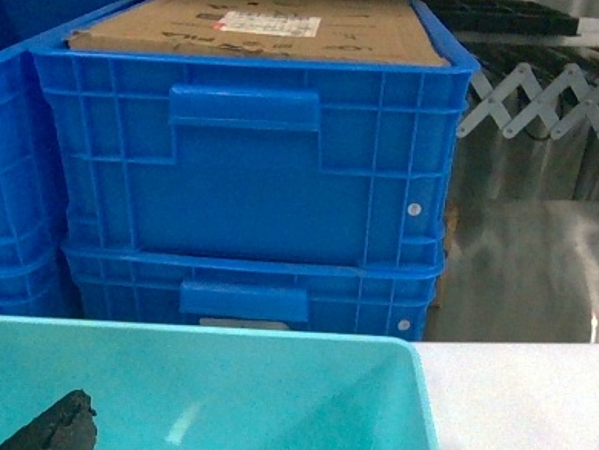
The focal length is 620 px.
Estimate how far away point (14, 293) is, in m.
0.481
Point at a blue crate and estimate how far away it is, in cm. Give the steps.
Pixel: (256, 159)
Opposite edges: (65, 170), (454, 130)
Size in the image = √((454 - 65)² + (170 - 130)²) = 391 px
True size ≈ 29.0 cm
Depth = focal length · true size / size in the image = 620 · 29.0 / 391 = 46.0 cm
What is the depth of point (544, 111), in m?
1.287
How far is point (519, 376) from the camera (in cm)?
45.3
